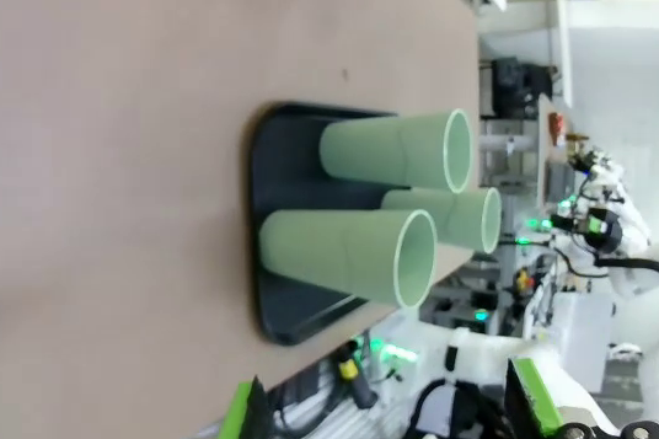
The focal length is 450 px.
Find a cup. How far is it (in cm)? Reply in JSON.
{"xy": [369, 255], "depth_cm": 36.5}
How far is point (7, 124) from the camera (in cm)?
22.8
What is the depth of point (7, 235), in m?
0.234
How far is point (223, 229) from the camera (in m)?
0.406
